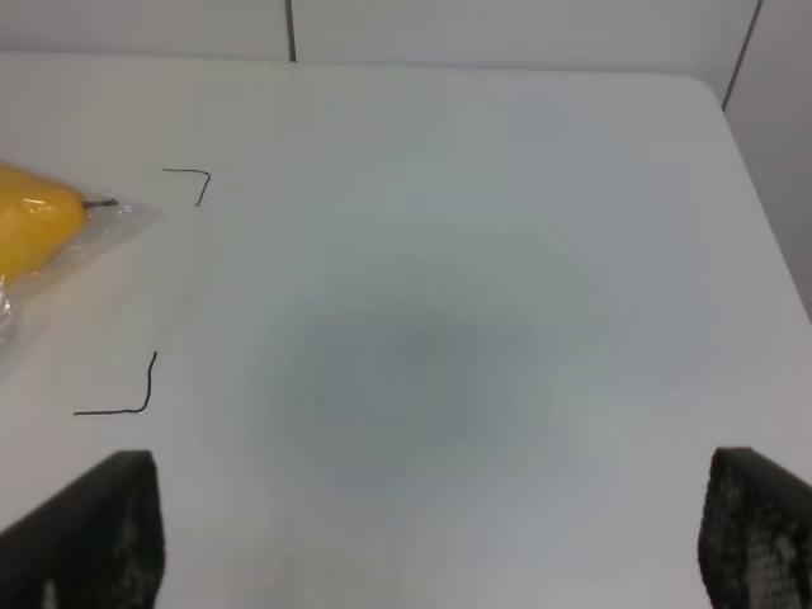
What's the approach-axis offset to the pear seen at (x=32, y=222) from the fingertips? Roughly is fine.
366 mm
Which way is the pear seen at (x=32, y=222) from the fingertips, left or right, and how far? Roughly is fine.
left 221 mm
